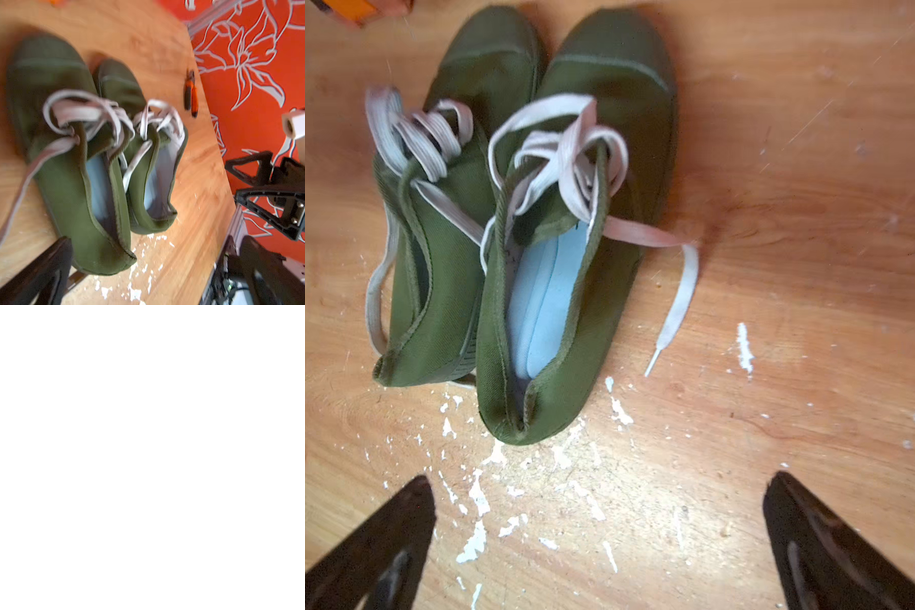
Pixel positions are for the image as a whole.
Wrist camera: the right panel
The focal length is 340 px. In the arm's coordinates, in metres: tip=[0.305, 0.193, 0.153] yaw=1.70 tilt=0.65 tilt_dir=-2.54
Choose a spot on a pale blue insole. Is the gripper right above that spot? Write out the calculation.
Pale blue insole: pixel (542, 301)
Spot straight below the gripper: (673, 404)
Gap right in the picture: about -0.070 m
Gap up in the picture: about 0.060 m
Picture right, in the arm's axes = (cos(yaw), sin(yaw)) = (cos(1.70), sin(1.70)) = (-0.129, 0.992)
Picture up, in the arm's axes = (-sin(yaw), cos(yaw)) = (-0.992, -0.129)
Move = gap right * picture right + gap up * picture up = -0.070 * (-0.129, 0.992) + 0.060 * (-0.992, -0.129) = (-0.050, -0.077) m
Goal = tip + move = (0.305, 0.193) + (-0.050, -0.077) = (0.255, 0.116) m
Distance to move = sqrt((-0.050)^2 + (-0.077)^2) = 0.092 m
Lined up (within 0.02 m)? 0.092 >= 0.02, so no
